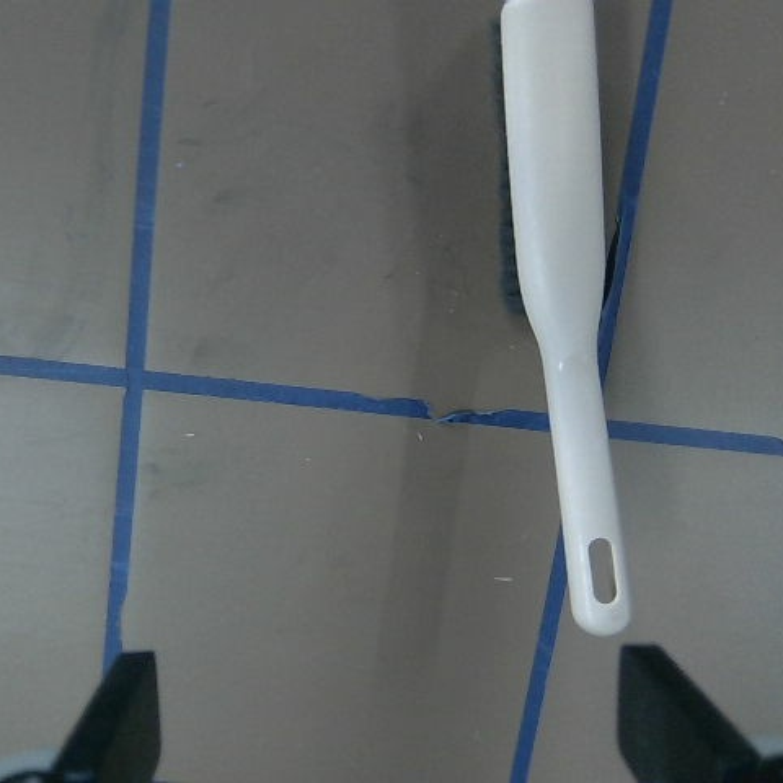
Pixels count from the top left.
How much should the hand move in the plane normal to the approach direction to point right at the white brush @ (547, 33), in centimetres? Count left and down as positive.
-7.7, -19.1
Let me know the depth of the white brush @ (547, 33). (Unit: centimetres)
30.8
